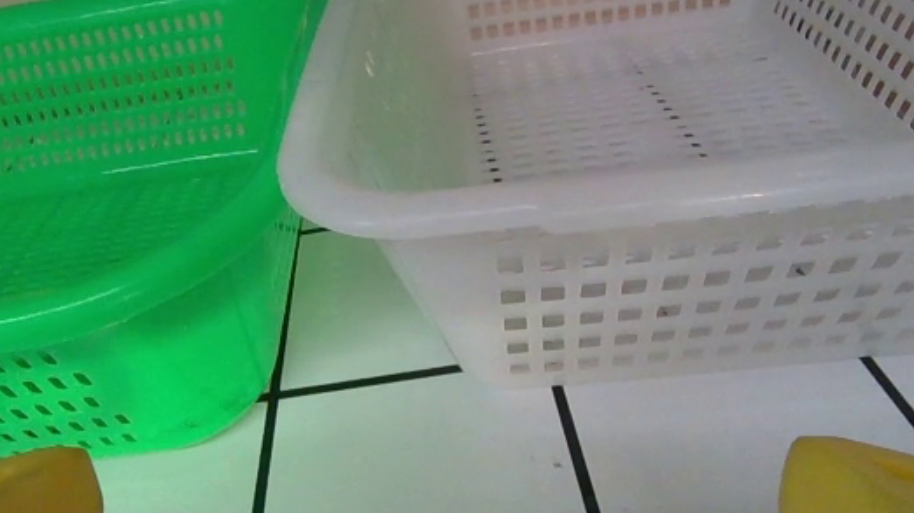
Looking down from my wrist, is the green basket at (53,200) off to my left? yes
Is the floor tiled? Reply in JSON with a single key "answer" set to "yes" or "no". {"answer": "yes"}
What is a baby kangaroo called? A joey
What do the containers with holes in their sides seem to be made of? Plastic
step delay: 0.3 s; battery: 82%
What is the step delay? The step delay is 0.3 s.
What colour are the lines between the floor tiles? Black
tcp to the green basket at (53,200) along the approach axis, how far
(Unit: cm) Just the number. 27.9
